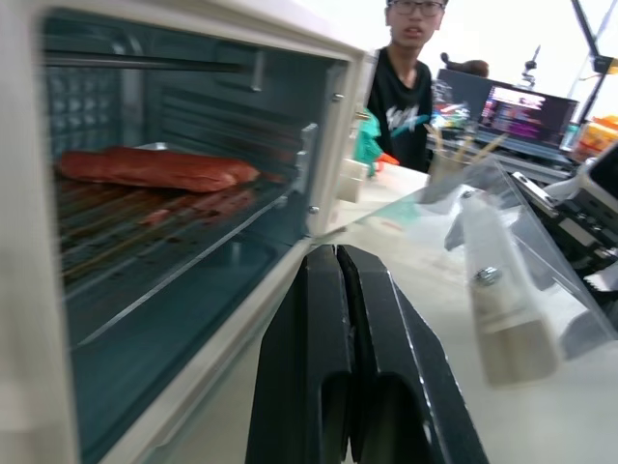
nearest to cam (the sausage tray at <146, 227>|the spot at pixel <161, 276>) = the spot at pixel <161, 276>
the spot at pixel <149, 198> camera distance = 296 mm
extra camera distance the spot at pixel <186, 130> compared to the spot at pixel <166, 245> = 154 mm
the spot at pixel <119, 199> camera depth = 288 mm
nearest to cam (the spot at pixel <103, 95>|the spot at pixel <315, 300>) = the spot at pixel <315, 300>
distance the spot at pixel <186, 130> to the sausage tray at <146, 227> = 176 mm
